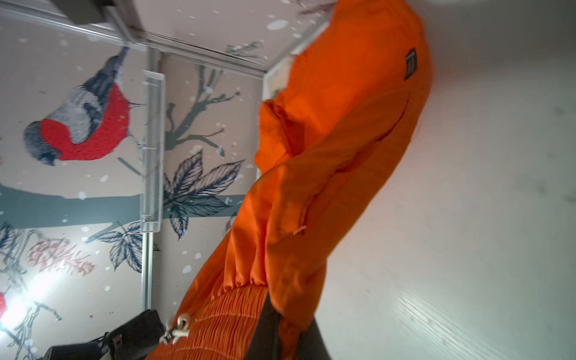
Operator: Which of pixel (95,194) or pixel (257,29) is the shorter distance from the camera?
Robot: Pixel (257,29)
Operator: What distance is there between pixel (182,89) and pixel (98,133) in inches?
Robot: 11.1 inches
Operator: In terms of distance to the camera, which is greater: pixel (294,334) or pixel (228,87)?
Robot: Pixel (228,87)
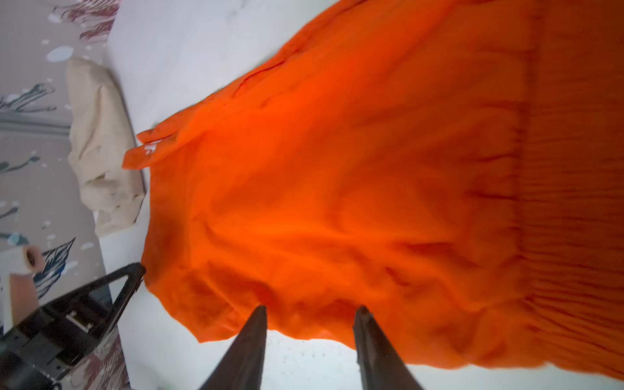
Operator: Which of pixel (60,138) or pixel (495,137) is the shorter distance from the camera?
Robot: Pixel (495,137)
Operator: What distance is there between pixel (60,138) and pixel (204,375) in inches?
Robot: 31.3 inches
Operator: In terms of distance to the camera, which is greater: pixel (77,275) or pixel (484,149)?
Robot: Pixel (77,275)
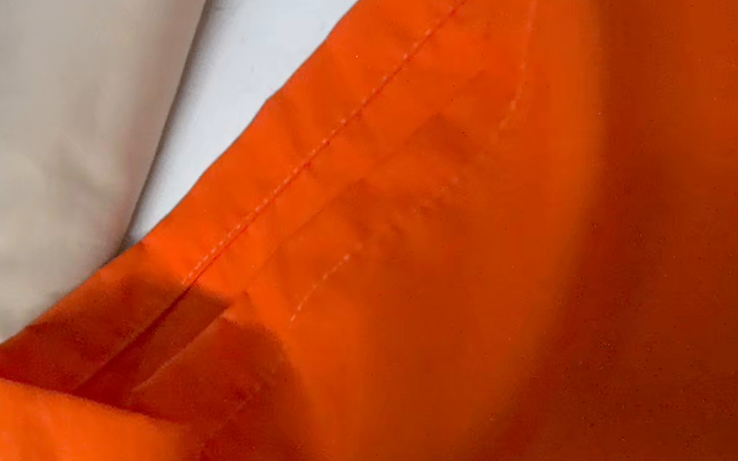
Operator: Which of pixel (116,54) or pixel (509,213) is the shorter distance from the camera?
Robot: Pixel (509,213)
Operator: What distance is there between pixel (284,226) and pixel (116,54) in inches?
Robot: 2.4 inches
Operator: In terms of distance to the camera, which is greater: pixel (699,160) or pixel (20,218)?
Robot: Pixel (20,218)
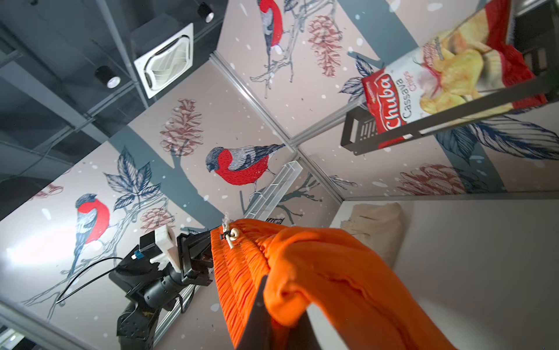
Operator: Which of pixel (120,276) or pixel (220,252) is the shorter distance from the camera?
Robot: Pixel (220,252)
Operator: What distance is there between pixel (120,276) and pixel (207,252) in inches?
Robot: 6.4 inches
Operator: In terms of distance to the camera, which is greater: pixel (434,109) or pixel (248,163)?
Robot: Pixel (248,163)
